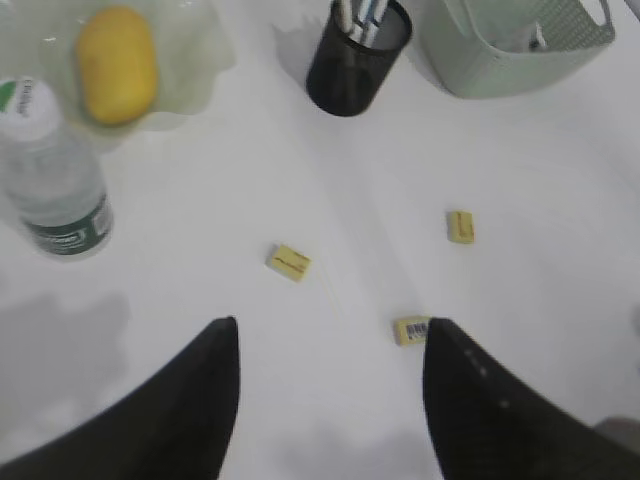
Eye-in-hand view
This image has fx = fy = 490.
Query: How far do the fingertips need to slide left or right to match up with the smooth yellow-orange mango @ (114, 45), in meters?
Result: 0.179 meters to the left
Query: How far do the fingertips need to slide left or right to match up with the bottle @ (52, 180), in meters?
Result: 0.164 meters to the left
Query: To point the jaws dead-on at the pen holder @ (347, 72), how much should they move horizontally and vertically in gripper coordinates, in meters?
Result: 0.021 meters to the right; 0.036 meters up
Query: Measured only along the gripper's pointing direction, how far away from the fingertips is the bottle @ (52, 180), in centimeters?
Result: 18.4 centimeters
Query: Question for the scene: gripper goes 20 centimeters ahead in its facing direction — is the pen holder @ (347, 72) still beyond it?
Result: Yep
